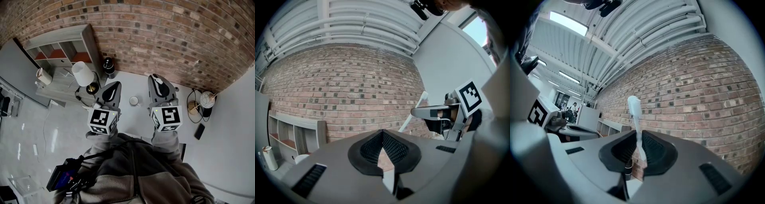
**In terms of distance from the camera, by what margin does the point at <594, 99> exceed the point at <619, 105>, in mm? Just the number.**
2423

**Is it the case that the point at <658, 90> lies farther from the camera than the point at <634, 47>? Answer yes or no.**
No

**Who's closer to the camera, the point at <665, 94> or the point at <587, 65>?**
point at <665, 94>

